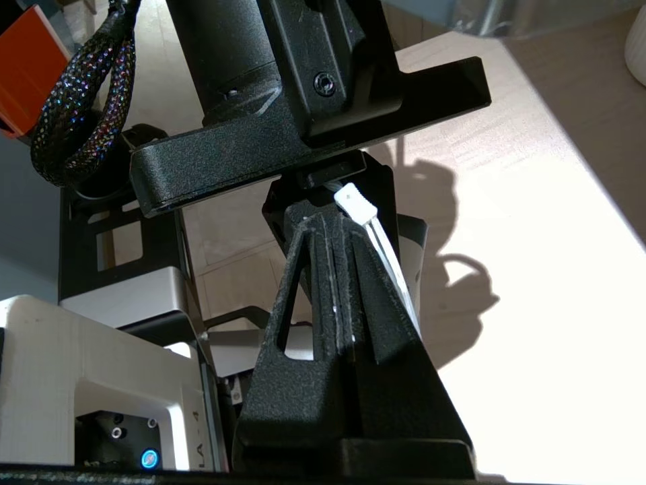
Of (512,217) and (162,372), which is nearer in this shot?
(512,217)

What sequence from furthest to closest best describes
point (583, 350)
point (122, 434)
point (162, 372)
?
1. point (122, 434)
2. point (162, 372)
3. point (583, 350)

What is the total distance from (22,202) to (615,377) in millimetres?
1091

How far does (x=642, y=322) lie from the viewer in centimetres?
26.8

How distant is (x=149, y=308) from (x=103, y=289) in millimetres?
66

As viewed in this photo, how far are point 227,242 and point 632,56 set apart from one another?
3.491 ft

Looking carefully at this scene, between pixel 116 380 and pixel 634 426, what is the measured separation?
310mm

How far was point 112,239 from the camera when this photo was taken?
500mm

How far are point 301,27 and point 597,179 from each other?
27.9cm

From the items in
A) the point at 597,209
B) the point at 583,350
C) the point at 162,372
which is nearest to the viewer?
the point at 583,350

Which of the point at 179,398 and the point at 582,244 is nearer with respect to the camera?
the point at 582,244

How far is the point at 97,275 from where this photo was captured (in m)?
0.475

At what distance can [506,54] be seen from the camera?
0.372m

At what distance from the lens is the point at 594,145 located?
0.322 m

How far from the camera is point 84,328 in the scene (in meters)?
0.260

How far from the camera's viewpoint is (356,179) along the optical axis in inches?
5.45

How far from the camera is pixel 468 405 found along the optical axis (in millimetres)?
268

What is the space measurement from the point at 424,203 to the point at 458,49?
0.511 feet

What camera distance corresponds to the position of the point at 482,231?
0.312 metres

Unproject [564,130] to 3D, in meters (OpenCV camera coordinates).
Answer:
(0.176, -0.082, 0.332)

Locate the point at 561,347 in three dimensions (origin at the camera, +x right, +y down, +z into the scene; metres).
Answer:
(0.143, 0.063, 0.271)

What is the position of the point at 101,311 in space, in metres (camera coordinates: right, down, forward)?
(-0.238, 0.074, 0.448)

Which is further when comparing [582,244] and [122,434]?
[122,434]
